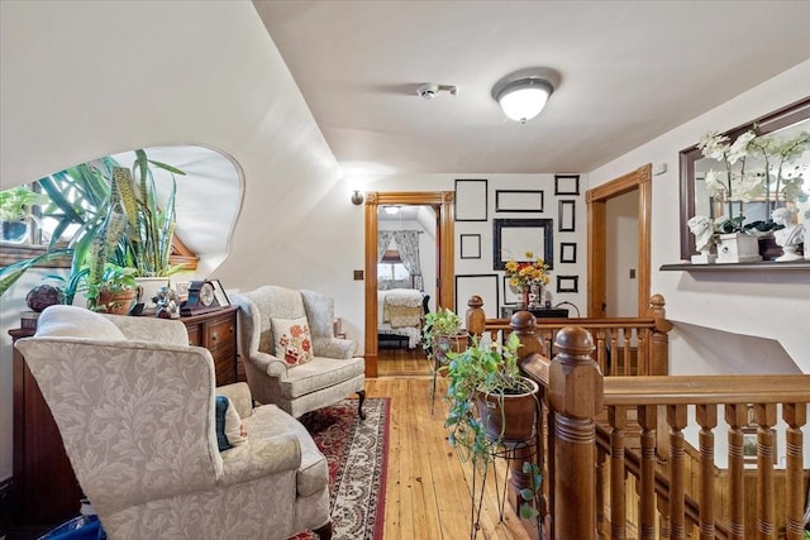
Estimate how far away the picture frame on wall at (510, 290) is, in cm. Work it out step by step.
Edge pixels: (504, 275), (507, 305)
Actual size ≈ 33.4 cm
Apparent size = √((507 − 504)² + (305 − 275)²) = 30 px
Focal length ≈ 340 px
Distance = focal length × actual size ÷ apparent size = 340 × 33.4 ÷ 30 = 378.5 cm
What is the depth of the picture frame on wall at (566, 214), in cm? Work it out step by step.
Edge pixels: (566, 199), (566, 232)
Actual size ≈ 36.7 cm
Apparent size = 232 − 199 = 33 px
Distance = focal length × actual size ÷ apparent size = 340 × 36.7 ÷ 33 = 378.1 cm
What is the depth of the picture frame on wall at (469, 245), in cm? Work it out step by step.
Edge pixels: (470, 233), (470, 259)
Actual size ≈ 29.1 cm
Apparent size = 259 − 233 = 26 px
Distance = focal length × actual size ÷ apparent size = 340 × 29.1 ÷ 26 = 380.5 cm
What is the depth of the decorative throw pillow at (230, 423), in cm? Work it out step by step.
Edge pixels: (221, 394), (228, 450)
Actual size ≈ 20.9 cm
Apparent size = √((228 − 221)² + (450 − 394)²) = 56 px
Distance = focal length × actual size ÷ apparent size = 340 × 20.9 ÷ 56 = 126.9 cm
